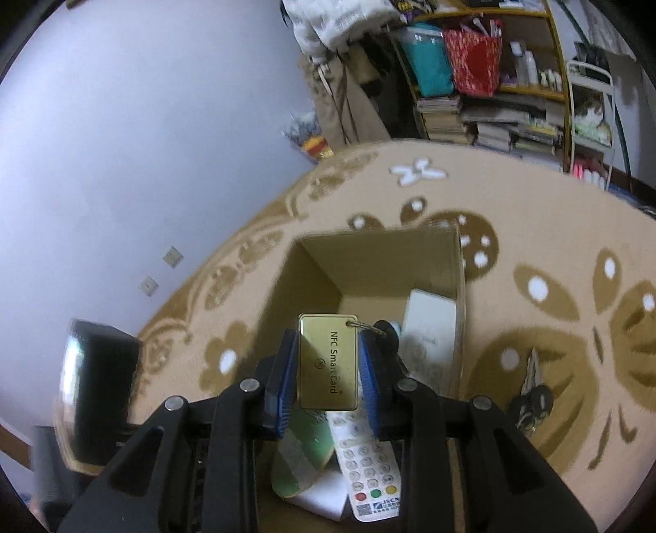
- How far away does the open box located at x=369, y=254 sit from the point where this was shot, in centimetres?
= 21.6
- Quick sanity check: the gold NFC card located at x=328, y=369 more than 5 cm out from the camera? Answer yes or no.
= yes
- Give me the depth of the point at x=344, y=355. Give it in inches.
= 4.4
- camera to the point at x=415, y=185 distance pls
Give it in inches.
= 14.5
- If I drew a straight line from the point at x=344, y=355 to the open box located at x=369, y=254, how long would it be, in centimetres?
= 11.9
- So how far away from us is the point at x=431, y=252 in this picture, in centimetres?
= 18.7
